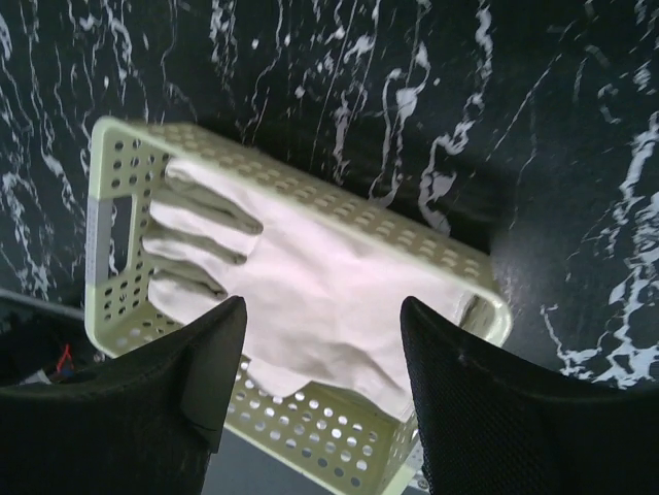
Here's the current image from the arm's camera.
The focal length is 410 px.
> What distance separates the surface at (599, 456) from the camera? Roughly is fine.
About 46 millimetres.
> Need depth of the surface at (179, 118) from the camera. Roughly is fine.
Looks like 343 millimetres.
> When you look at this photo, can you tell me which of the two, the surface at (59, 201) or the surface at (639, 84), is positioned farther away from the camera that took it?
That's the surface at (59, 201).
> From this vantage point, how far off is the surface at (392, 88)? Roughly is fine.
It's roughly 276 millimetres from the lens.
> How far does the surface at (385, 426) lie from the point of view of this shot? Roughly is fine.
Close to 364 millimetres.
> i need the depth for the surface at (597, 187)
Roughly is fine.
About 253 millimetres.
